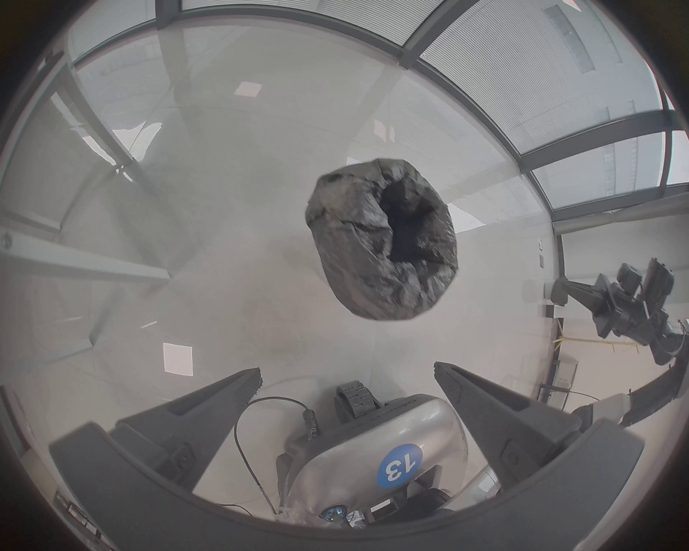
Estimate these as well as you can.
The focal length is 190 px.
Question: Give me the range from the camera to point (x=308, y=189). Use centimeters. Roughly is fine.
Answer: Around 45 cm

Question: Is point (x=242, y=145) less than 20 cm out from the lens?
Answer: No

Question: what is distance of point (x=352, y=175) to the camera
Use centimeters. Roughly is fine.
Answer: Around 24 cm

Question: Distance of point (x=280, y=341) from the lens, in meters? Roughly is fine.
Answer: Around 0.41 m

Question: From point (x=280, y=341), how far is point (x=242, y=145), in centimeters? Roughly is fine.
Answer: Around 51 cm

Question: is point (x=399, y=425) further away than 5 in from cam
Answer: Yes

